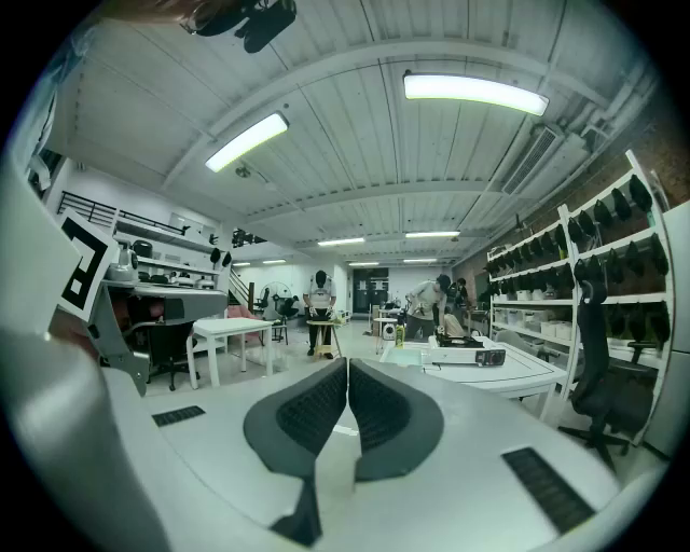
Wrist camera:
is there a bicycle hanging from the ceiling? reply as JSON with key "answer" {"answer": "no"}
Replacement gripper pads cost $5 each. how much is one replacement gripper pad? $5 each
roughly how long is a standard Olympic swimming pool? 50 metres
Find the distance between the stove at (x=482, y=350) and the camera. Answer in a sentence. It's roughly 0.56 metres from the lens.
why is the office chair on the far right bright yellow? It isn't yellow, the chair on the far right is black.
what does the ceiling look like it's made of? It looks like ribbed metal panels, painted white.
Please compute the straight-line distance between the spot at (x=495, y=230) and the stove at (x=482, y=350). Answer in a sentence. I get 4.55 metres.
